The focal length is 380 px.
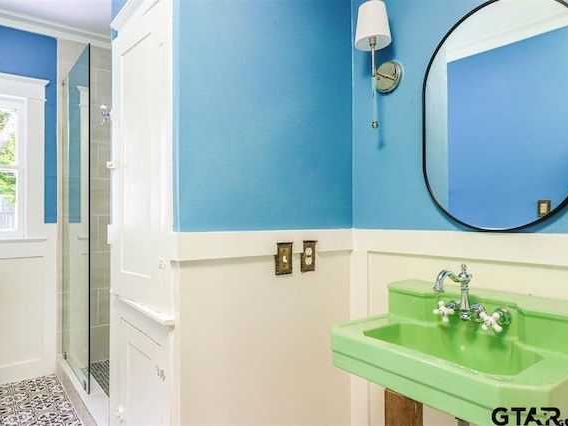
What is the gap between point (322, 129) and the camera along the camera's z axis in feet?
5.25

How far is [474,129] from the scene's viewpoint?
131 centimetres

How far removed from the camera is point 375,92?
1.61 meters

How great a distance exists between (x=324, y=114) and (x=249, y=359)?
1.02 meters

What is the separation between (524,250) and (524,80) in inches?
20.7

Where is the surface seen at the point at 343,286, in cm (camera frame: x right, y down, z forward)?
(26, 32, 168)

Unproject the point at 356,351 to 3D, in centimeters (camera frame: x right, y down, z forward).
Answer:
(20, 38, 104)

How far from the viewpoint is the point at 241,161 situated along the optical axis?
4.47 feet

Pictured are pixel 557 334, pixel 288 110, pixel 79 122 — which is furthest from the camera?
pixel 79 122

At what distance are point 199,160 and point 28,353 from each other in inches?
91.0

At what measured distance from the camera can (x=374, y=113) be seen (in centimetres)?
161

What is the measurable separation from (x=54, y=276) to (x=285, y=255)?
2105 millimetres

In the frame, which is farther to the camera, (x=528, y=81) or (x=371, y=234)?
(x=371, y=234)

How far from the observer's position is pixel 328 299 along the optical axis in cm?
162

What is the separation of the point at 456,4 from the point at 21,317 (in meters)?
3.08

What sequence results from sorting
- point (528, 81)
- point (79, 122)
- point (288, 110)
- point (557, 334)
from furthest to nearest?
1. point (79, 122)
2. point (288, 110)
3. point (528, 81)
4. point (557, 334)

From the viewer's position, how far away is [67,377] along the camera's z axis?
250 cm

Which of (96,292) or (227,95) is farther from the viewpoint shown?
(96,292)

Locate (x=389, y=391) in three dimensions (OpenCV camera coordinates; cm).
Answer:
(32, 54, 114)

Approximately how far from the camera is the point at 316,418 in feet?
5.15

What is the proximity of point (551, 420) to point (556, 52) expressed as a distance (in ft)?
3.26

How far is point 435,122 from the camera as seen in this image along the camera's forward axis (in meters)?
1.40

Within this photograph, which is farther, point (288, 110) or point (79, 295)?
point (79, 295)
